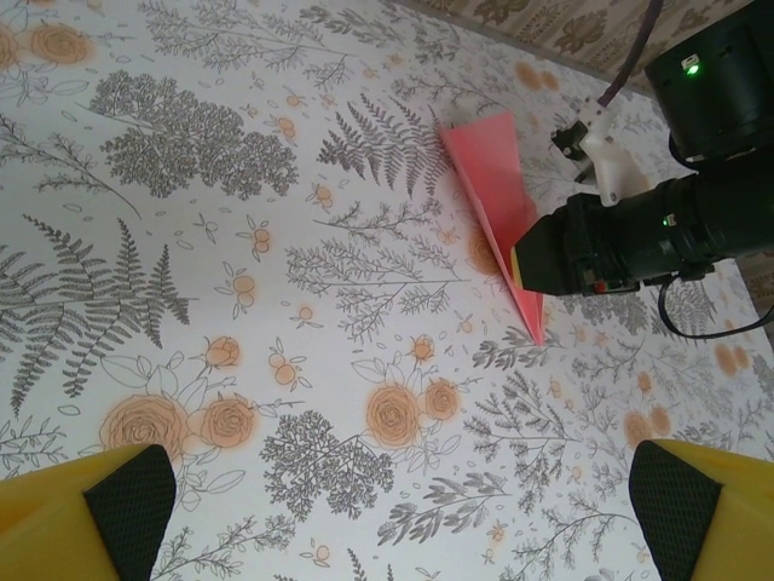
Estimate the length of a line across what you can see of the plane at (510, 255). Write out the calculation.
Real size ≈ 20.3 cm
Edge pixels: (475, 121), (534, 343)
Apparent size = √((534 - 475)² + (343 - 121)²) = 230 px
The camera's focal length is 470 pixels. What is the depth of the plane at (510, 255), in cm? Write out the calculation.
Depth = focal length · real size / apparent size = 470 · 20.3 / 230 = 41.5 cm
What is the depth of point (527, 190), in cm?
47.3
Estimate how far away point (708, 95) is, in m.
0.240
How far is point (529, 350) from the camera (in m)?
0.398
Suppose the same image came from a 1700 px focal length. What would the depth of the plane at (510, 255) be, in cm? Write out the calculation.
Depth = focal length · real size / apparent size = 1700 · 20.3 / 230 = 150.0 cm
